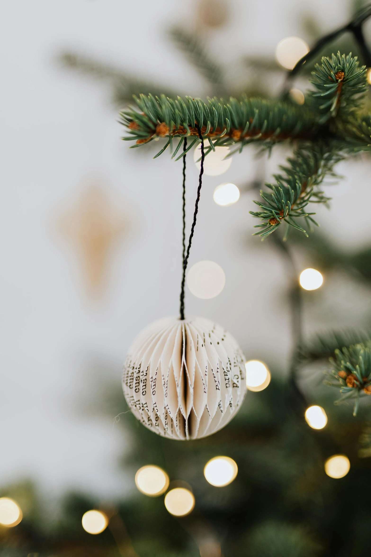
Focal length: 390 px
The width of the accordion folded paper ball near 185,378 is 6.3 cm.
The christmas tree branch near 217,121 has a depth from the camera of 17.9 cm.
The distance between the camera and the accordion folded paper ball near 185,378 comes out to 21.1 cm.
